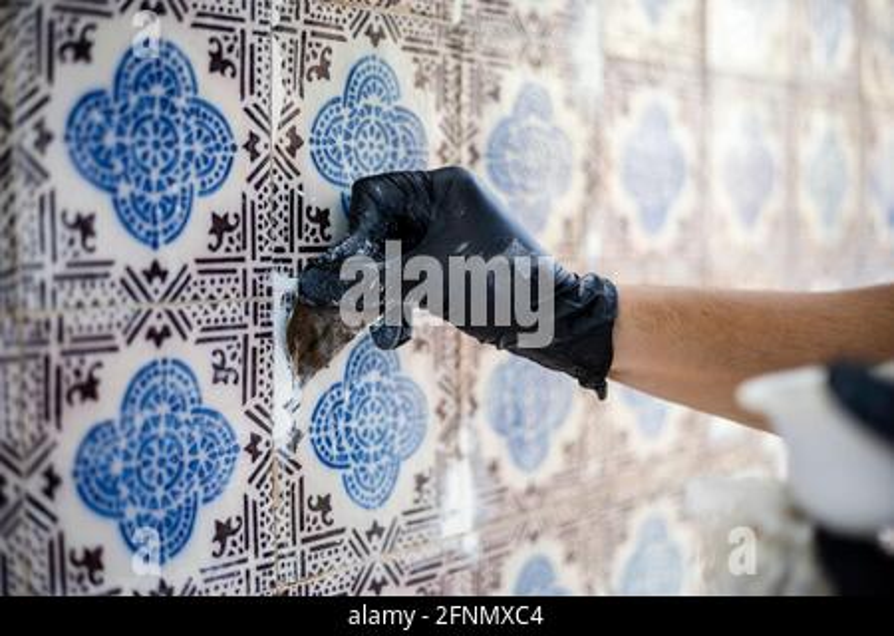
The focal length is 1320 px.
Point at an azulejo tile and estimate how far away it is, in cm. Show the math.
Location: (362, 452)
Endpoints: (334, 571), (418, 328)
Size in pixels = √((418 - 334)² + (571 - 328)²) = 257 px
Physical size ≈ 13.5 cm
Distance from the camera = focal length · physical size / size in pixels = 1320 · 13.5 / 257 = 69.3 cm
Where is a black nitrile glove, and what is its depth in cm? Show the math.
Location: (465, 235)
Endpoints: (350, 207), (608, 334)
Size in pixels = √((608 - 350)² + (334 - 207)²) = 288 px
Physical size ≈ 14.5 cm
Distance from the camera = focal length · physical size / size in pixels = 1320 · 14.5 / 288 = 66.5 cm
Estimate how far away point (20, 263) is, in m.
0.582
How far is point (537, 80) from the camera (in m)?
0.770
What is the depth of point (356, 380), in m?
0.692
